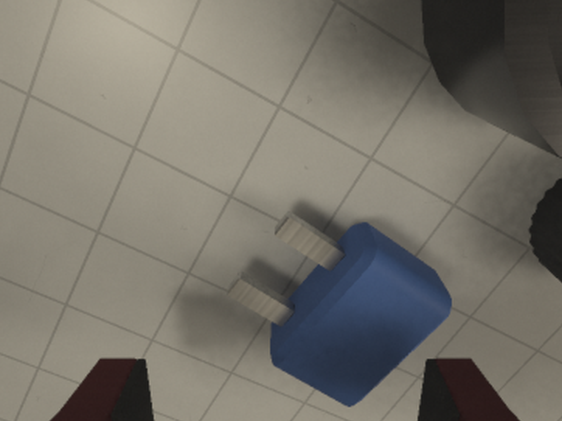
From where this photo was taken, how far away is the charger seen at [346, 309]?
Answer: The camera is 11.0 cm from the charger seen at [346, 309].
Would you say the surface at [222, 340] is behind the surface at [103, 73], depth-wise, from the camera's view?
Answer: yes
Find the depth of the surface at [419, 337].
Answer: It's roughly 11.3 cm from the lens.
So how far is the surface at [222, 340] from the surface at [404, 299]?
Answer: Roughly 6.2 cm.
